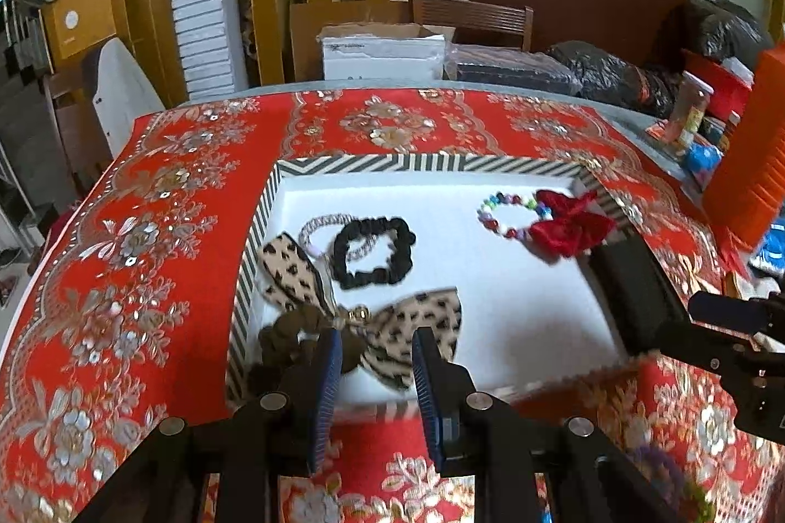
Would a robot that believes the black scrunchie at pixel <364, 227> is further left than the red satin bow at pixel <575, 229> in this view be mistaken?
(1) no
(2) yes
1
Were this image turned on its side counterclockwise, would the leopard bow at pixel <296, 284> be shown below or above the red satin bow at pixel <575, 229>?
(1) above
(2) below
2
